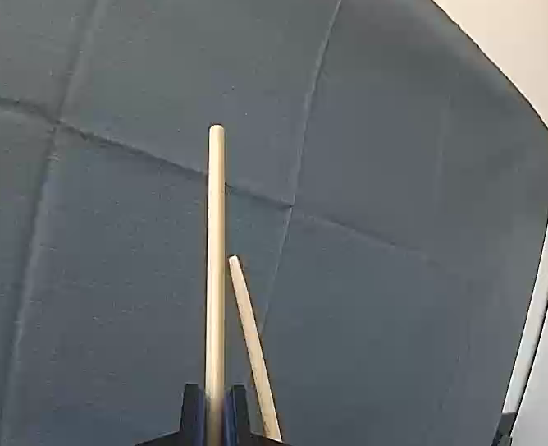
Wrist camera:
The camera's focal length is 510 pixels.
So how far away from us is point <522, 52> in this picture (cm)? Digits only. 71
How far away does point <299, 104> sit from the point where this was shot (cm)? Digits only. 43
Is point <135, 385> more in the foreground than point <405, 222>? Write 1 for yes and 0 for no. 1
Find the distance between point <285, 35> and the camera. In cm, please. Digits only. 42
how far away is point <500, 319> from the camera in this shot
In cm, please. Digits only. 73
How far into the scene is point <303, 14>, counting from the camera (cm)? Digits only. 43
Let me check the distance from point <500, 319> to point <299, 104>. In cm, please. Digits only. 51
